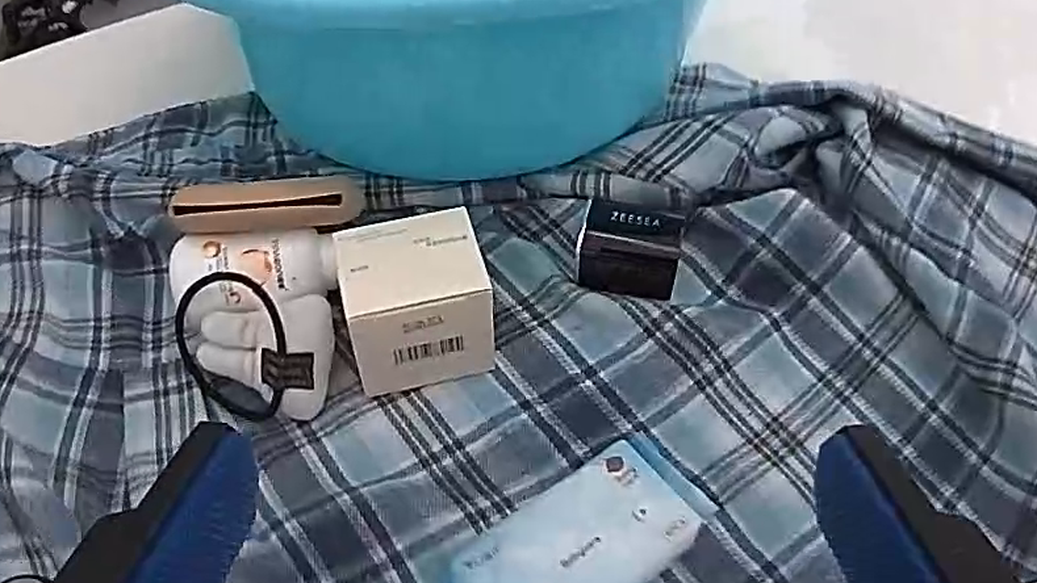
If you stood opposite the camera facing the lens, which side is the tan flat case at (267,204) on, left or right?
Right

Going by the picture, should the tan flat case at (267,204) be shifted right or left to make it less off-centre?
Right

